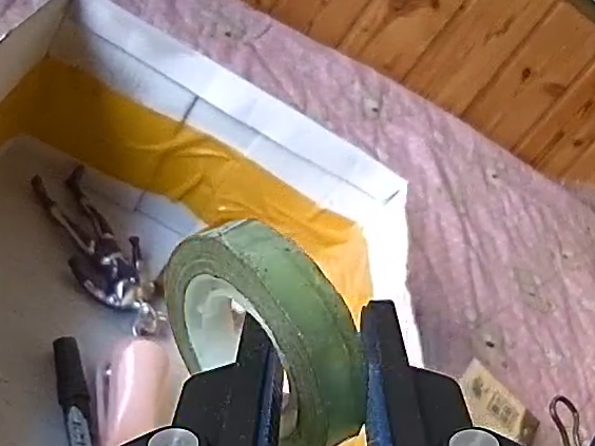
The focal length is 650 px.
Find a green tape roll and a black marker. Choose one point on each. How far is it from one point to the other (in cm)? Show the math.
Green tape roll: at (244, 263), depth ~ 10.6 cm
Black marker: at (68, 363), depth ~ 29.0 cm
Difference in the image plane ~ 13.8 cm
Depth difference = 29.0 - 10.6 = 18.4 cm
Straight-line distance = sqrt(difference in the image plane**2 + depth difference**2) = sqrt(13.8**2 + 18.4**2) = 23.0 cm
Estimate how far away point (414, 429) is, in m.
0.08
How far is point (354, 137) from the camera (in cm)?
64.4
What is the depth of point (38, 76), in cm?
35.6
